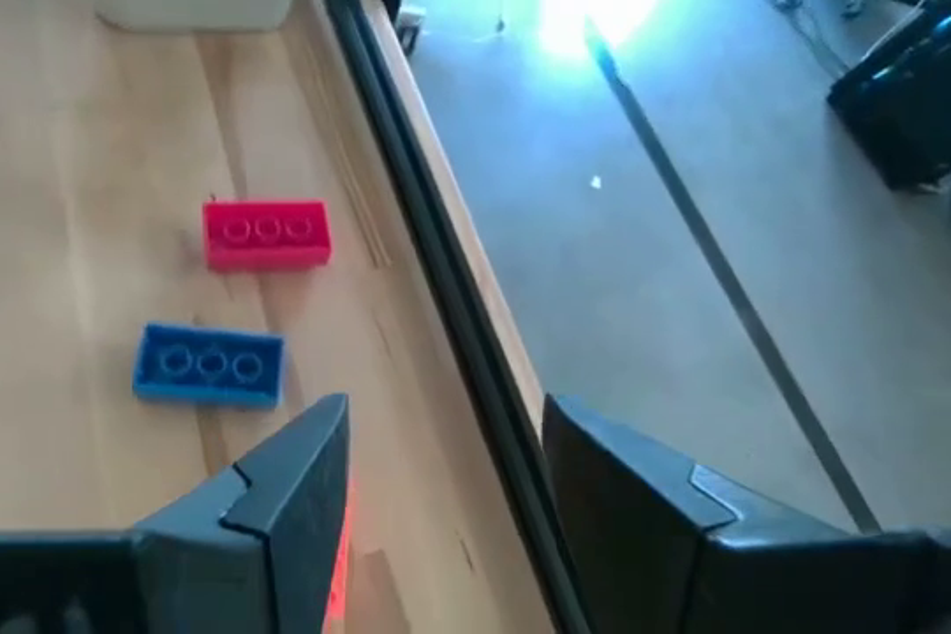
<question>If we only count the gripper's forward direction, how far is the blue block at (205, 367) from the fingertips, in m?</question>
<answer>0.146</answer>
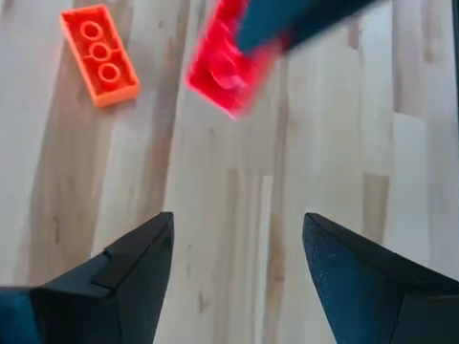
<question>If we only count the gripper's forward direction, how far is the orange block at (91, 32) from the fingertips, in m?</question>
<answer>0.141</answer>
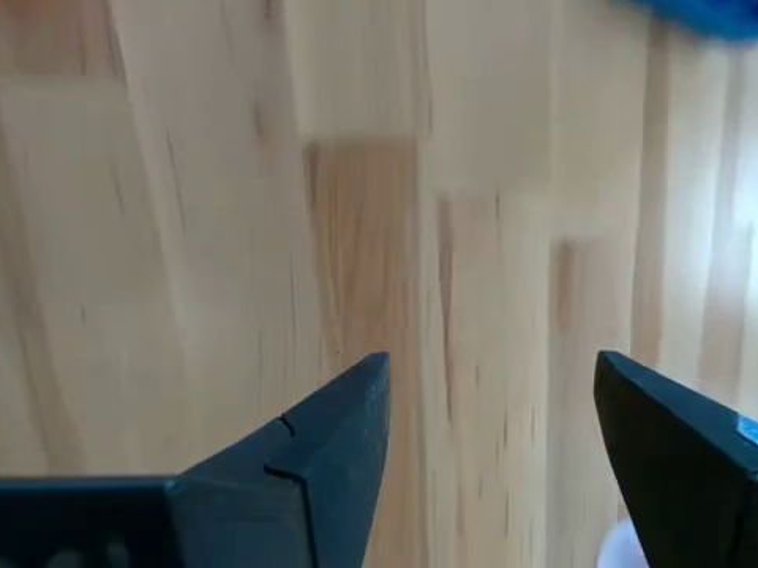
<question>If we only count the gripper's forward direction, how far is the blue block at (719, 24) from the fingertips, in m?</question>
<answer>0.111</answer>
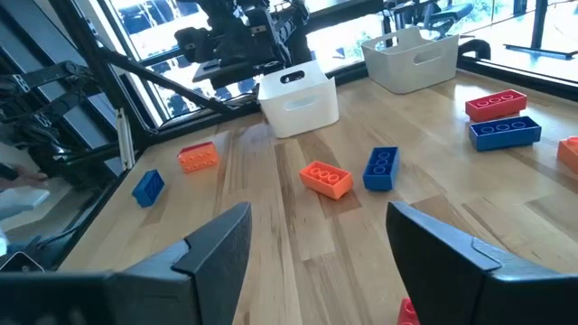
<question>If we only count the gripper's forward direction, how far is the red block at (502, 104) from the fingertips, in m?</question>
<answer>0.298</answer>
